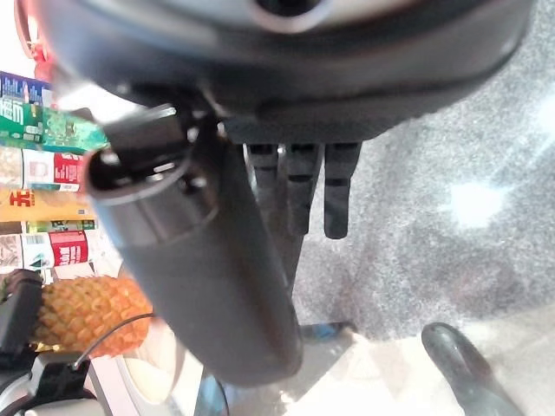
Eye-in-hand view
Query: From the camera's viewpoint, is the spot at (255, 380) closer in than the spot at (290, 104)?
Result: no
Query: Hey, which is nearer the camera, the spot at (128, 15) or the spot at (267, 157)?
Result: spot at (128, 15)
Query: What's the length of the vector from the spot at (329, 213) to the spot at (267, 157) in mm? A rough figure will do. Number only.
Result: 54
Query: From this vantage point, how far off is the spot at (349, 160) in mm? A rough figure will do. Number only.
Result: 115
